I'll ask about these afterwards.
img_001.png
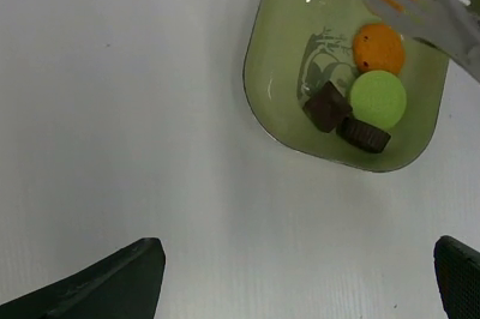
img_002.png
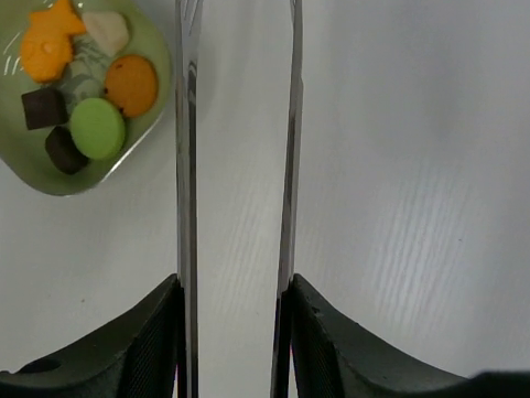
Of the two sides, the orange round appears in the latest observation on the left.
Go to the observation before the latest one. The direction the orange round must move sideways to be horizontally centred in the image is left.
